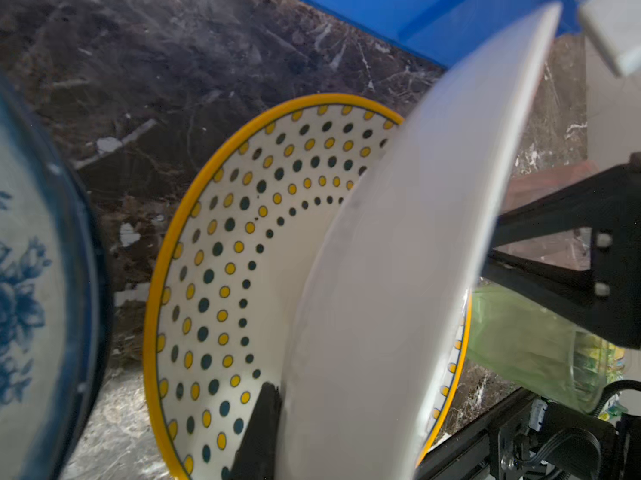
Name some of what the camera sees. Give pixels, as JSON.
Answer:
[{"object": "dotted-rim plate", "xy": [232, 248]}]

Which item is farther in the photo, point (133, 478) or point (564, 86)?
point (564, 86)

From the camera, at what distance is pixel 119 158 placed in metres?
0.127

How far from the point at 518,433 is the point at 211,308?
384mm

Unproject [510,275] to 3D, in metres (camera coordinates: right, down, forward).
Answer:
(0.099, 0.018, 0.164)

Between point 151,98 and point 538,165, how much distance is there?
45.6 cm

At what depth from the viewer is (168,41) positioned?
0.139 meters

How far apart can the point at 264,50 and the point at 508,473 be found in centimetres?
44.1

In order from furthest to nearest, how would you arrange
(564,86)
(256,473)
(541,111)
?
1. (564,86)
2. (541,111)
3. (256,473)

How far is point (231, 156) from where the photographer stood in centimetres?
11.0

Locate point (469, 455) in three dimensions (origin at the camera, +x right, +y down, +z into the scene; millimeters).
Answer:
(145, 200, 303)

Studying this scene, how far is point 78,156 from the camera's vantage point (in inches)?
4.62

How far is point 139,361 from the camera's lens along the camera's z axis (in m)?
0.131

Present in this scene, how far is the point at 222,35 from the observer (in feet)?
0.511

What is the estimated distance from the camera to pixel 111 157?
125mm

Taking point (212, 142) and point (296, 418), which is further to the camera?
point (212, 142)

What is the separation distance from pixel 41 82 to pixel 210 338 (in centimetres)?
12.4

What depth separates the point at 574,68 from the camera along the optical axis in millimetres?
484
